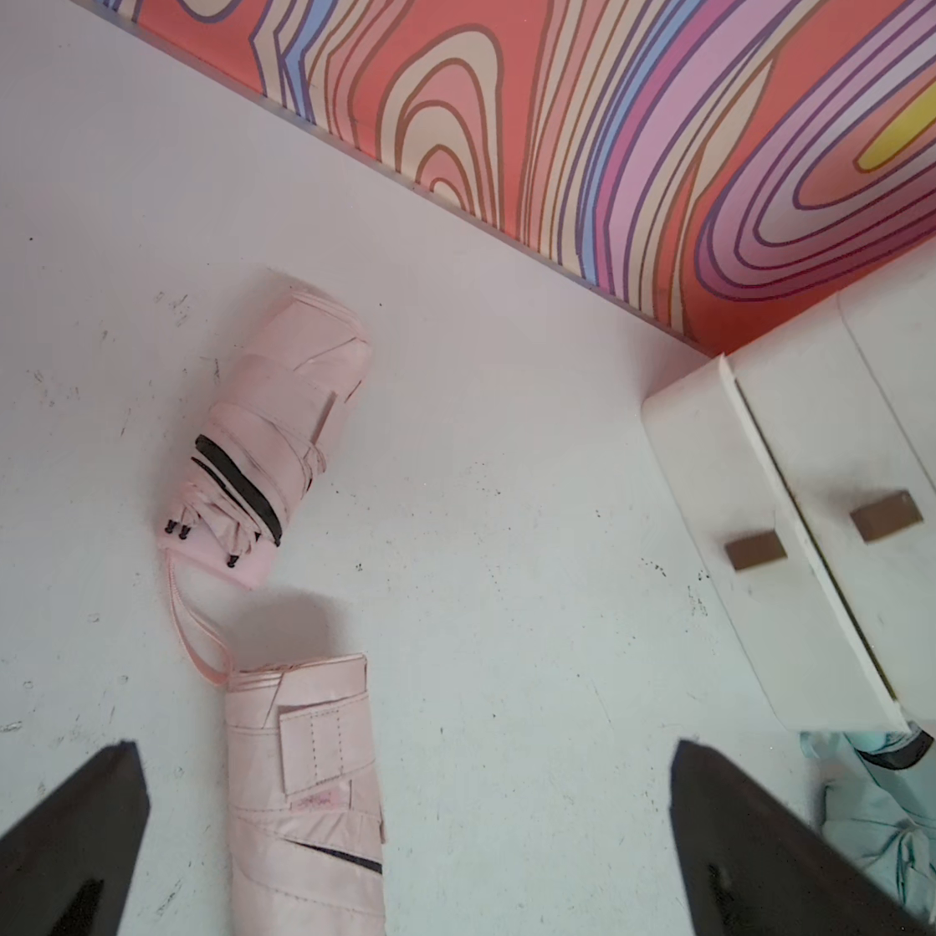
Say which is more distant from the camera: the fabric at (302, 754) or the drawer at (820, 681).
the drawer
